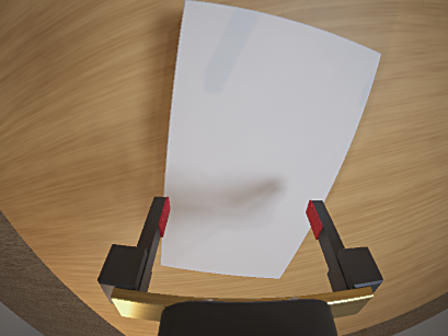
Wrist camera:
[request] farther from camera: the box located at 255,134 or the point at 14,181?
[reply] the point at 14,181
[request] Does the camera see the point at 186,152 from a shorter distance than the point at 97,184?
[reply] yes
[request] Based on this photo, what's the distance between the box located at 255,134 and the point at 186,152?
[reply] 53 millimeters
